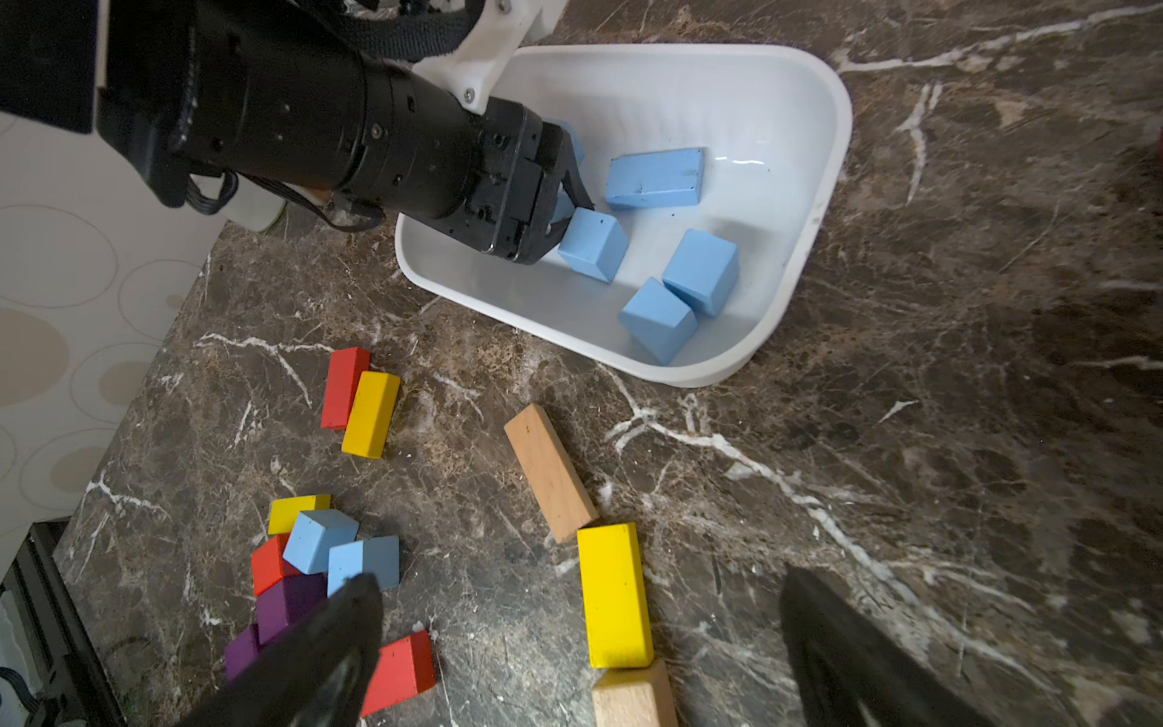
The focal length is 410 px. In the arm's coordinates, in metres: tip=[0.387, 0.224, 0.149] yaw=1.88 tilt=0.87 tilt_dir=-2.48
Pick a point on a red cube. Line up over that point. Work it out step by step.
Red cube: at (406, 677)
Where the gripper would land: (680, 551)
Offset right in the picture: about -0.161 m
Offset up in the picture: about -0.069 m
Picture right, in the arm's axes = (cos(yaw), sin(yaw)) = (cos(1.88), sin(1.88)) = (-0.304, 0.953)
Picture up, in the arm's axes = (-sin(yaw), cos(yaw)) = (-0.953, -0.304)
Move = offset right * picture right + offset up * picture up = -0.161 * (-0.304, 0.953) + (-0.069) * (-0.953, -0.304) = (0.115, -0.132) m
Target = tip + move = (0.387, 0.224) + (0.115, -0.132) = (0.502, 0.092) m
Length of the move = sqrt(0.115^2 + (-0.132)^2) = 0.175 m
Lined up to begin with (within 0.02 m)? 0.175 >= 0.02, so no
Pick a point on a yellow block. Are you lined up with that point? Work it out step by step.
Yellow block: at (619, 642)
Where the gripper would land: (680, 551)
Offset right in the picture: about -0.029 m
Offset up in the picture: about -0.039 m
Picture right, in the arm's axes = (cos(yaw), sin(yaw)) = (cos(1.88), sin(1.88)) = (-0.304, 0.953)
Picture up, in the arm's axes = (-sin(yaw), cos(yaw)) = (-0.953, -0.304)
Move = offset right * picture right + offset up * picture up = -0.029 * (-0.304, 0.953) + (-0.039) * (-0.953, -0.304) = (0.046, -0.016) m
Target = tip + move = (0.387, 0.224) + (0.046, -0.016) = (0.433, 0.208) m
Length of the move = sqrt(0.046^2 + (-0.016)^2) = 0.049 m
Lined up (within 0.02 m)? 0.049 >= 0.02, so no
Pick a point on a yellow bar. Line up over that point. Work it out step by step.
Yellow bar: at (284, 508)
Where the gripper would land: (680, 551)
Offset right in the picture: about -0.300 m
Offset up in the picture: about 0.018 m
Picture right, in the arm's axes = (cos(yaw), sin(yaw)) = (cos(1.88), sin(1.88)) = (-0.304, 0.953)
Picture up, in the arm's axes = (-sin(yaw), cos(yaw)) = (-0.953, -0.304)
Move = offset right * picture right + offset up * picture up = -0.300 * (-0.304, 0.953) + 0.018 * (-0.953, -0.304) = (0.074, -0.291) m
Target = tip + move = (0.387, 0.224) + (0.074, -0.291) = (0.461, -0.067) m
Length of the move = sqrt(0.074^2 + (-0.291)^2) = 0.300 m
Lined up to begin with (within 0.02 m)? 0.300 >= 0.02, so no
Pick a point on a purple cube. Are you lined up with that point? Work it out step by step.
Purple cube: at (296, 594)
Where the gripper would land: (680, 551)
Offset right in the picture: about -0.259 m
Offset up in the picture: about -0.034 m
Picture right, in the arm's axes = (cos(yaw), sin(yaw)) = (cos(1.88), sin(1.88)) = (-0.304, 0.953)
Picture up, in the arm's axes = (-sin(yaw), cos(yaw)) = (-0.953, -0.304)
Move = offset right * picture right + offset up * picture up = -0.259 * (-0.304, 0.953) + (-0.034) * (-0.953, -0.304) = (0.111, -0.236) m
Target = tip + move = (0.387, 0.224) + (0.111, -0.236) = (0.498, -0.012) m
Length of the move = sqrt(0.111^2 + (-0.236)^2) = 0.261 m
Lined up (within 0.02 m)? 0.261 >= 0.02, so no
